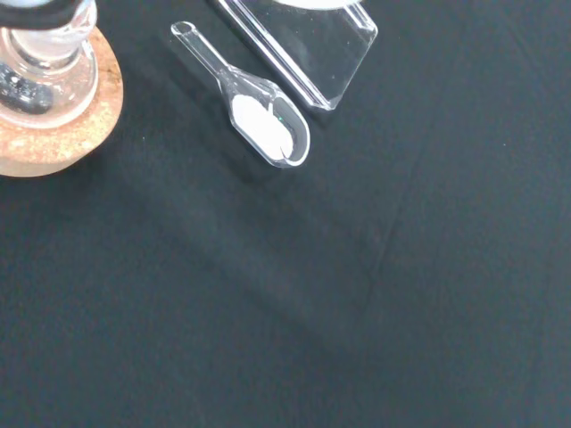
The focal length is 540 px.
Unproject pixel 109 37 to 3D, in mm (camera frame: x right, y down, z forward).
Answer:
(-93, -92, 285)

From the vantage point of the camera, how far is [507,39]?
0.57 meters

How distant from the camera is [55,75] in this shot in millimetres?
219

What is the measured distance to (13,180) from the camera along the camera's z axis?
245 millimetres

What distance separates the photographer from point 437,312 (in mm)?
421

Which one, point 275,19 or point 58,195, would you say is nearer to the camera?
point 58,195

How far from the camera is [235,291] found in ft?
1.01

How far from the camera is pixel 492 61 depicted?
54.0 cm

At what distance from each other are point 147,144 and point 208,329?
104mm

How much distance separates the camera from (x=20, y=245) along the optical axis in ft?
0.79

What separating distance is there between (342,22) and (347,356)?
0.776 ft

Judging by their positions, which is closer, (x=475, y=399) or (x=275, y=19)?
(x=275, y=19)

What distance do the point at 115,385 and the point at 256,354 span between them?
8.2cm

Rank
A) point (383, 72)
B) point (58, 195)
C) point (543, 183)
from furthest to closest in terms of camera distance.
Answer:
point (543, 183), point (383, 72), point (58, 195)

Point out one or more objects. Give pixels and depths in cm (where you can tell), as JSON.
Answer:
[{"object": "cork ring", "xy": [85, 120]}, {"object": "scoop", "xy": [260, 122], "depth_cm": 32.9}]

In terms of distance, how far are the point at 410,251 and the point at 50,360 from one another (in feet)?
0.87

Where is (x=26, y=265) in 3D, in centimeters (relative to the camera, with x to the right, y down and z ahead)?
(-11.5, 2.2, 24.2)

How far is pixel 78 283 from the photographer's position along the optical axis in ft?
0.84
